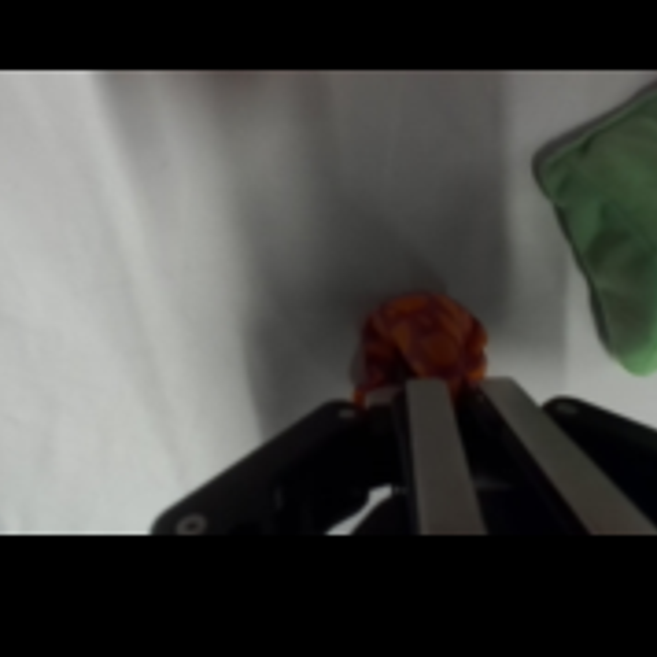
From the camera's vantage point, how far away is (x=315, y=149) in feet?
0.528

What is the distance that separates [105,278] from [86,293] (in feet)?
0.034

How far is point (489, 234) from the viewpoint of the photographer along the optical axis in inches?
6.70

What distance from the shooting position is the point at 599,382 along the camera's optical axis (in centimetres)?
19.1

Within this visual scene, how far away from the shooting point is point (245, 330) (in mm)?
185

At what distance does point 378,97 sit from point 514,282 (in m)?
0.088

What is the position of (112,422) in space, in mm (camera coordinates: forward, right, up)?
(202, -95, -42)

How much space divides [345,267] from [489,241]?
57 millimetres

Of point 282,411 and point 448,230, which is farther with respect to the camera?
point 282,411

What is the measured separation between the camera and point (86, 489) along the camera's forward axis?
0.214m

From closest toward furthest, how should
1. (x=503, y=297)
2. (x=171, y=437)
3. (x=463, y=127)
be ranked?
(x=463, y=127) → (x=503, y=297) → (x=171, y=437)

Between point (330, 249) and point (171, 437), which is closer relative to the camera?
point (330, 249)

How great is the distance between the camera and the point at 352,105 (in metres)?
0.155

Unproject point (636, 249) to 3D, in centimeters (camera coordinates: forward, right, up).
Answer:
(14.3, 10.1, 2.6)

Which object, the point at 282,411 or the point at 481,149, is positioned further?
the point at 282,411

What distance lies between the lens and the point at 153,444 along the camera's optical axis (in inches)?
8.07

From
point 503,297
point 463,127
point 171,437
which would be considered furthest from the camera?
point 171,437

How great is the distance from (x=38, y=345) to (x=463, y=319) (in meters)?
0.172

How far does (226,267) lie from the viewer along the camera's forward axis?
0.580 ft

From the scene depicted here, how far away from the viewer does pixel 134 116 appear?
0.158m

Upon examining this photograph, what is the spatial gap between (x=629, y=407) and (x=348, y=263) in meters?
0.140

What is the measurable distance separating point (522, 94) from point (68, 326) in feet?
0.646

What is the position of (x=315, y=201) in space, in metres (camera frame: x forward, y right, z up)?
(0.167, -0.005, 0.048)
